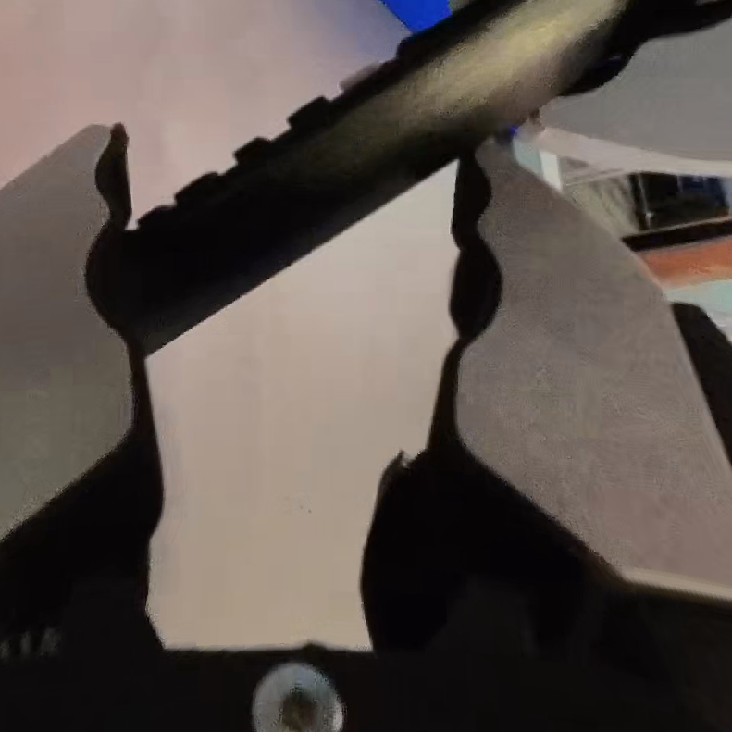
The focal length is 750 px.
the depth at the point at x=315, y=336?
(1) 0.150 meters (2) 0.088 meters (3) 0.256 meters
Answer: 3
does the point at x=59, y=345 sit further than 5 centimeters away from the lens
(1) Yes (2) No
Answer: 1
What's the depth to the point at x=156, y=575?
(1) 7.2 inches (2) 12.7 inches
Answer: 1
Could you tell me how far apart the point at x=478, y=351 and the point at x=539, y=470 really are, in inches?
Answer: 0.6 inches
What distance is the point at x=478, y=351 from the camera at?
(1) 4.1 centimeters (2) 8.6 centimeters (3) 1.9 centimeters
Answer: 2
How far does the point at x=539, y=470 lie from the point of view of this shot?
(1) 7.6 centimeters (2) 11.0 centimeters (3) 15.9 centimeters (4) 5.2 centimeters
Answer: 1
